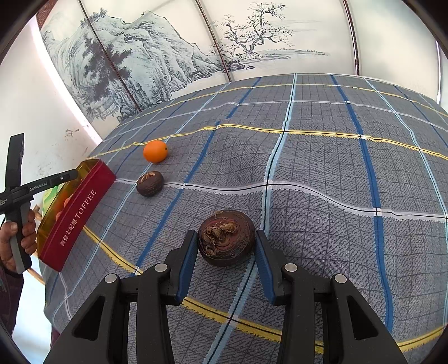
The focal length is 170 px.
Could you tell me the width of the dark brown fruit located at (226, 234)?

0.04 metres

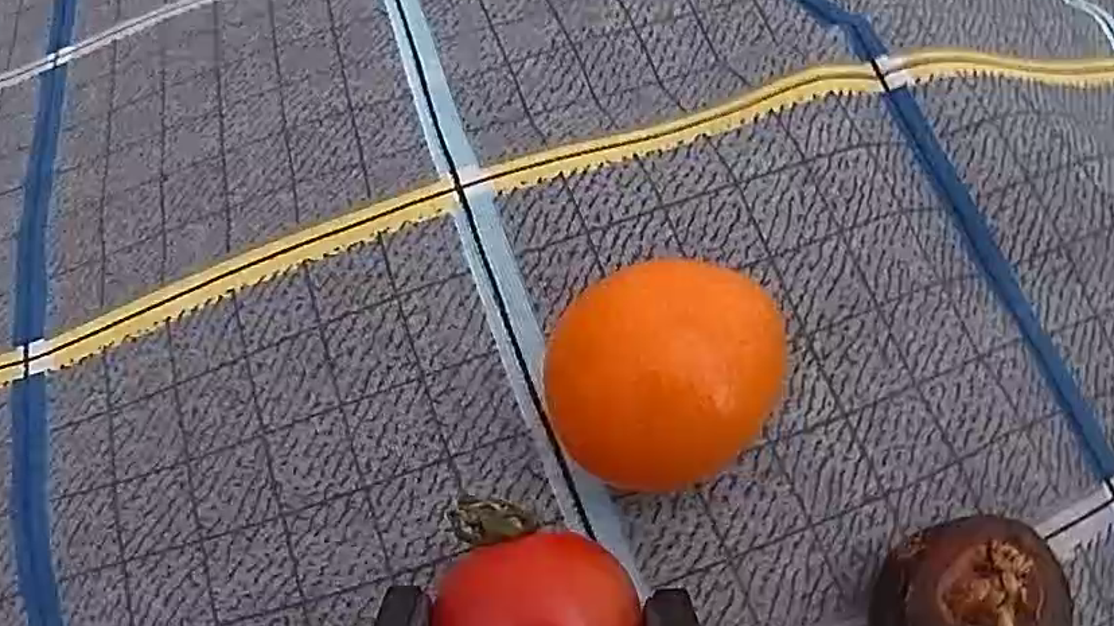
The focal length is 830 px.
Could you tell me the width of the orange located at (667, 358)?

0.04 metres

